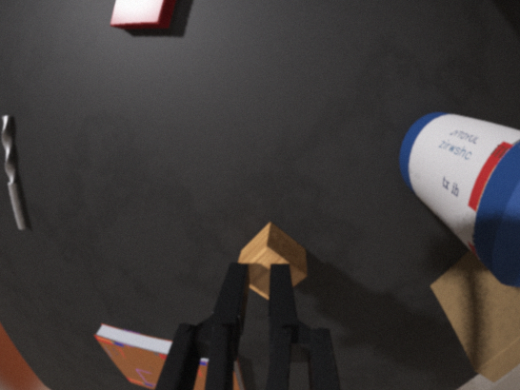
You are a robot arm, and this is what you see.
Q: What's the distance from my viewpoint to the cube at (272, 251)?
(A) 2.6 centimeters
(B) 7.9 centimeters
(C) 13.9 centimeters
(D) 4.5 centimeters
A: C
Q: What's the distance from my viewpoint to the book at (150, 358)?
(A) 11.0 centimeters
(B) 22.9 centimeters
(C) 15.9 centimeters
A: B
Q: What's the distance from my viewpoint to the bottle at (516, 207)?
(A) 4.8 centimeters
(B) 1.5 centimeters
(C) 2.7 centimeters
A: A
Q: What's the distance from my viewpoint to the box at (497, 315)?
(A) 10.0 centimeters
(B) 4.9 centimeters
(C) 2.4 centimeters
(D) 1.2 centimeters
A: A
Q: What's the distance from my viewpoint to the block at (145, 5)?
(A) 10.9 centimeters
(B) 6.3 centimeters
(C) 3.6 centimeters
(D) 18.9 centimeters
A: A
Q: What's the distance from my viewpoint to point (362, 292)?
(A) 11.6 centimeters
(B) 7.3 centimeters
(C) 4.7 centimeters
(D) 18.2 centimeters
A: D
